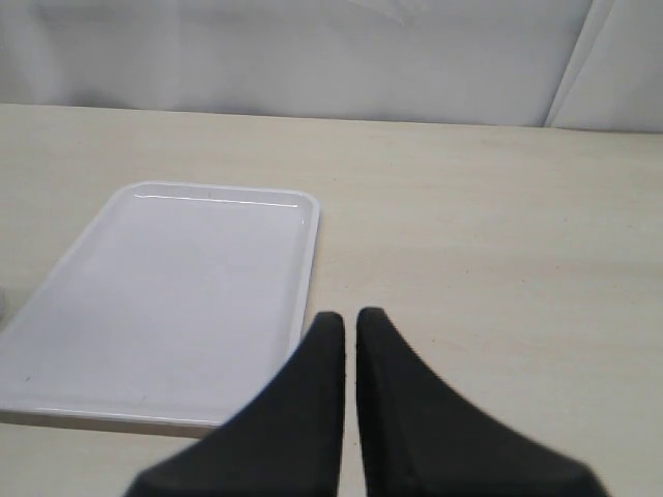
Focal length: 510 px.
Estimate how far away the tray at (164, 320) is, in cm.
39.7
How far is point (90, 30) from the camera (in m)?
0.65
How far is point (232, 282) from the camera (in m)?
0.43
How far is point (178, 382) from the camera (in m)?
0.35
